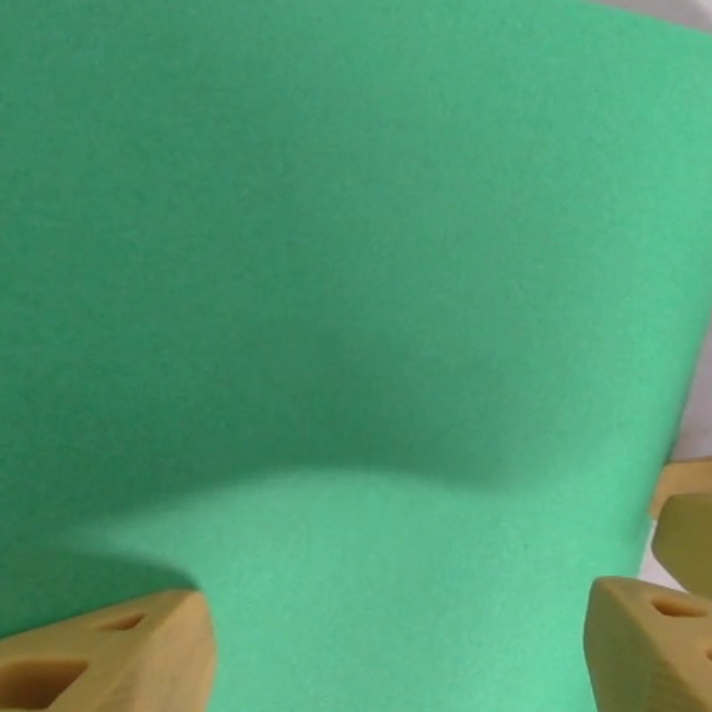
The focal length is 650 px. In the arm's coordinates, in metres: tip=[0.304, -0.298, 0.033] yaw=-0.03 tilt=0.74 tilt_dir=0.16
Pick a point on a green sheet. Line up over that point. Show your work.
Green sheet: pixel (288, 296)
Where the gripper would land: (323, 558)
Gap right in the image ≈ -0.005 m
Gap up in the image ≈ 0.045 m
Image right, in the arm's axes = (cos(yaw), sin(yaw)) = (cos(-0.03), sin(-0.03)) = (1.000, -0.030)
Image up, in the arm's axes = (-sin(yaw), cos(yaw)) = (0.030, 1.000)
Move = gap right × image right + gap up × image up = -0.005 × (1.000, -0.030) + 0.045 × (0.030, 1.000) = (-0.004, 0.045) m
Goal = tip + move = (0.304, -0.298) + (-0.004, 0.045) = (0.300, -0.253) m
Distance to move = √((-0.004)² + 0.045²) = 0.045 m
Lined up before the move (within 0.02 m)? 0.045 ≥ 0.02, so no
